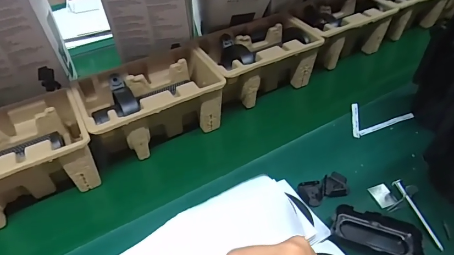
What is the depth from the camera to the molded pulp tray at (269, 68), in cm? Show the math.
Opposite edges: (223, 76), (320, 36)
Real size parallel to the image plane ≈ 21.5 cm
Apparent size = √((320 − 223)² + (76 − 36)²) = 105 px
Focal length ≈ 320 px
Distance = focal length × real size ÷ apparent size = 320 × 21.5 ÷ 105 = 65.5 cm
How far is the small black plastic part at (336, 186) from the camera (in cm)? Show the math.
Opposite edges: (334, 171), (334, 197)
Real size parallel to the image plane ≈ 3.9 cm
Apparent size = 197 − 171 = 26 px
Distance = focal length × real size ÷ apparent size = 320 × 3.9 ÷ 26 = 48.0 cm
